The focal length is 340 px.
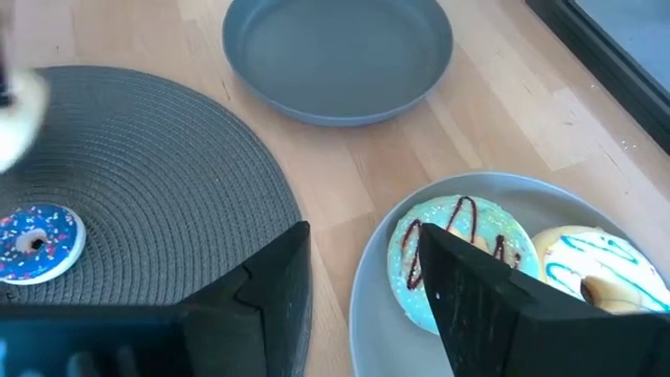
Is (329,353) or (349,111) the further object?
(349,111)

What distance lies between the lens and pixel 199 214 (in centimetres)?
23.0

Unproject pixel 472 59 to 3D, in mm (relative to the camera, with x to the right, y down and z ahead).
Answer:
(124, -118, 307)

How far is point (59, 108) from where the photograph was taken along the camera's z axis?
265 millimetres

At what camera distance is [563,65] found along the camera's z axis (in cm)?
30.8

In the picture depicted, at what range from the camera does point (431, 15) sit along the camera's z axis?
309mm

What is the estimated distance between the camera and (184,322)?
0.04 metres

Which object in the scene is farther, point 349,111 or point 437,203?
point 349,111

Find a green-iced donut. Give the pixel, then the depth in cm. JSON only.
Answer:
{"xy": [417, 301], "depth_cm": 18.4}

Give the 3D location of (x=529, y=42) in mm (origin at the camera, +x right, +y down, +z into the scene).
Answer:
(183, -139, 320)

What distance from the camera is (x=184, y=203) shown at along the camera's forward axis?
0.23 meters

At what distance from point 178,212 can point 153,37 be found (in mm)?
181

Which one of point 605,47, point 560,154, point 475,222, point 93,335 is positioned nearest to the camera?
point 93,335

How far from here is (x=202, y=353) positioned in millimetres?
39

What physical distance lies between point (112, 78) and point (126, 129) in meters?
0.06

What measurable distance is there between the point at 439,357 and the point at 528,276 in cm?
14.8

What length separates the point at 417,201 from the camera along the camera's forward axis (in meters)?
0.22

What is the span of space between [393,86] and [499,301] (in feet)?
0.81
